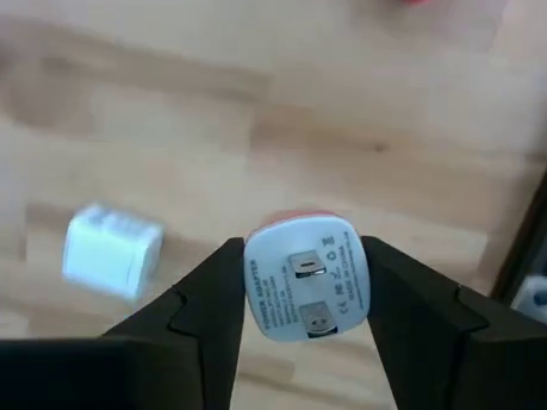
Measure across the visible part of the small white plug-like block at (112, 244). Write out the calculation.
True size ≈ 4.5 cm
Edge pixels: (99, 289), (122, 212)
Size in pixels = √((122 - 99)² + (289 - 212)²) = 80 px
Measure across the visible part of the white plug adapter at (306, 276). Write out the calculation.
True size ≈ 3.0 cm
Edge pixels: (296, 216), (316, 337)
Size in pixels = √((316 - 296)² + (337 - 216)²) = 123 px
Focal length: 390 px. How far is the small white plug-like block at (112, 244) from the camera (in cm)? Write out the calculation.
Depth = focal length × true size / size in pixels = 390 × 4.5 / 80 = 21.9 cm
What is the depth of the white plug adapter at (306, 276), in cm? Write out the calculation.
Depth = focal length × true size / size in pixels = 390 × 3.0 / 123 = 9.5 cm
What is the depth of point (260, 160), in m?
0.21
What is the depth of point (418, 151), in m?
0.20
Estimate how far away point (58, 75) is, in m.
0.21
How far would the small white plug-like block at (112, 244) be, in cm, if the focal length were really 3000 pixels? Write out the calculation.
Depth = focal length × true size / size in pixels = 3000 × 4.5 / 80 = 168.8 cm
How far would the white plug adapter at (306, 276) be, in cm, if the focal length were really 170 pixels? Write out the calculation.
Depth = focal length × true size / size in pixels = 170 × 3.0 / 123 = 4.1 cm
